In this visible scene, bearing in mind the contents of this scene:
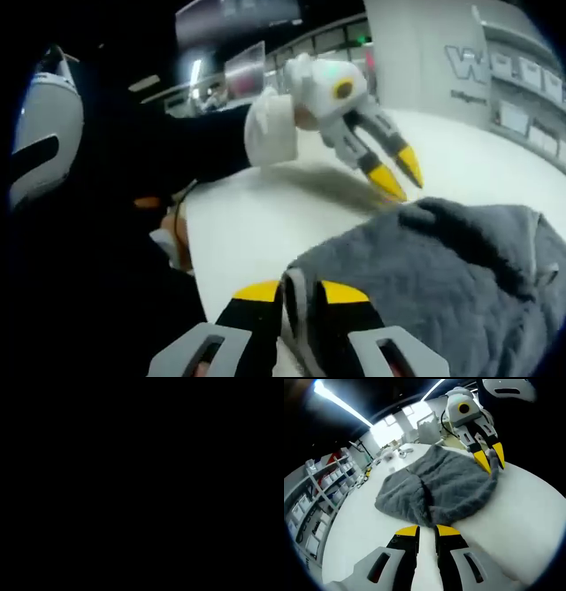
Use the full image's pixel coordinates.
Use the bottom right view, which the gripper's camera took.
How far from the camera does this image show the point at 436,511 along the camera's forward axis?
0.511 feet

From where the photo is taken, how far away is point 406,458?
2.054 feet

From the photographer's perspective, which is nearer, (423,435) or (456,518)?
(456,518)

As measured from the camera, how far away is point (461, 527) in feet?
0.412

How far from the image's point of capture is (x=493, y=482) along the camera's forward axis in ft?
0.439

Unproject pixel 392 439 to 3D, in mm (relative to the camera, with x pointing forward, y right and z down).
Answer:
(4916, -2056, -2723)

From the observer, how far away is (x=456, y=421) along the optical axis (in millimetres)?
163

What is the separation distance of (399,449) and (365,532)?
3.666ft

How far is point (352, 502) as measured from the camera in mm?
576

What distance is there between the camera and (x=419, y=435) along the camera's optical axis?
1177 mm

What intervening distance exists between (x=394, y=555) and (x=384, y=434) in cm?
603.9

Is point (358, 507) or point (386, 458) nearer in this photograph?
point (358, 507)

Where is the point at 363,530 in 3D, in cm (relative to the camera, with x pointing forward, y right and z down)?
(22.9, -20.9, 15.2)

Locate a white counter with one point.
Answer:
(522,507)

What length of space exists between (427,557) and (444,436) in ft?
14.545

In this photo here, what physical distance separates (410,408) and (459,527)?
21.710 ft

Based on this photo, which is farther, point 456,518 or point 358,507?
point 358,507

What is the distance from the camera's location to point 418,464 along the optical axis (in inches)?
14.21

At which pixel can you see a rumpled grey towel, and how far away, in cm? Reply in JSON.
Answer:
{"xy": [439, 485], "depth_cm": 22.0}
